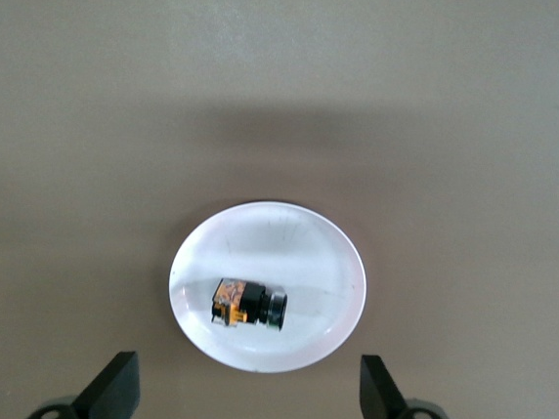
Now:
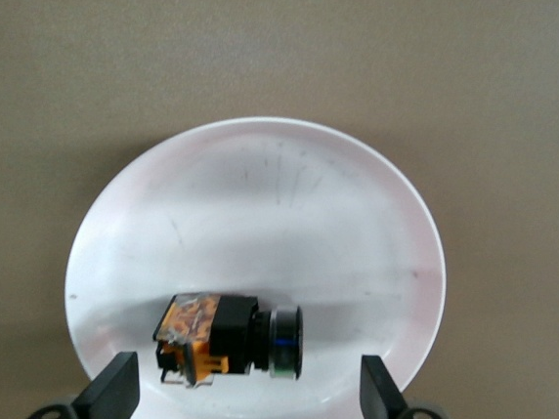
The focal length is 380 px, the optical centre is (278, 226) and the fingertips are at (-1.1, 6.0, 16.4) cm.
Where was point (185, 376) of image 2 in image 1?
[224, 320]
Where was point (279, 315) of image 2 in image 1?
[275, 298]
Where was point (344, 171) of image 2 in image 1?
[320, 228]
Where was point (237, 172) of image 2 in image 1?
[264, 221]
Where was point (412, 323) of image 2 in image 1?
[348, 312]
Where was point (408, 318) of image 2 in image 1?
[346, 309]
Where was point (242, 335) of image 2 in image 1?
[255, 304]
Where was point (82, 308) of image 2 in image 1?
[176, 278]
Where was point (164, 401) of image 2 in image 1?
[207, 333]
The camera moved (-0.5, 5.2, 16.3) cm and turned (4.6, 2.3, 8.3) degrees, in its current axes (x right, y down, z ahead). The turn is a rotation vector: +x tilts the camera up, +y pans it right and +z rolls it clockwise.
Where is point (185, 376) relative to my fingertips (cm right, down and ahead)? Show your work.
In image 1: (224, 320)
Lens distortion: small
With the camera's turn undone = (224, 320) rotated by (-4.6, -2.3, -8.3) degrees = (224, 362)
Shift in x = 224 - 185 = 39 px
Pixels from centre = 224 - 278 = -54 px
Depth = (focal length * move right - pixels from centre * move ahead) / shift = (380 * (-0.5) - (-54) * 16.3) / 39 = (-190 - (-880.2)) / 39 = 690.2 / 39 = 17.7 cm
Right of the camera = (x - centre x) * depth / focal length = (185 - 278) * 17.7 / 380 = -4.3 cm
Down from the camera = (y - centre y) * depth / focal length = (376 - 226) * 17.7 / 380 = 7.0 cm
From the fingertips = (right, down, depth) - fingertips = (-4.3, 7.0, 17.7) - (-1.1, 6.0, 16.4) = (-3.2, 1.0, 1.3) cm
Is that point where the fingertips would close? maybe
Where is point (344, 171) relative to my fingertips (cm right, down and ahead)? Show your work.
In image 1: (320, 228)
Lens distortion: small
With the camera's turn undone = (320, 228) rotated by (-4.6, -2.3, -8.3) degrees = (307, 253)
Shift in y = 253 - 171 = 82 px
Pixels from centre = 253 - 226 = 27 px
Depth = (focal length * move down - pixels from centre * move ahead) / shift = (380 * 5.2 - 27 * 16.3) / 82 = (1976 - 440.1) / 82 = 1535.9 / 82 = 18.7 cm
Right of the camera = (x - centre x) * depth / focal length = (344 - 278) * 18.7 / 380 = 3.2 cm
Down from the camera = (y - centre y) * depth / focal length = (171 - 226) * 18.7 / 380 = -2.7 cm
From the fingertips = (right, down, depth) - fingertips = (3.2, -2.7, 18.7) - (-1.1, 6.0, 16.4) = (4.3, -8.7, 2.3) cm
Is that point where the fingertips would close? no
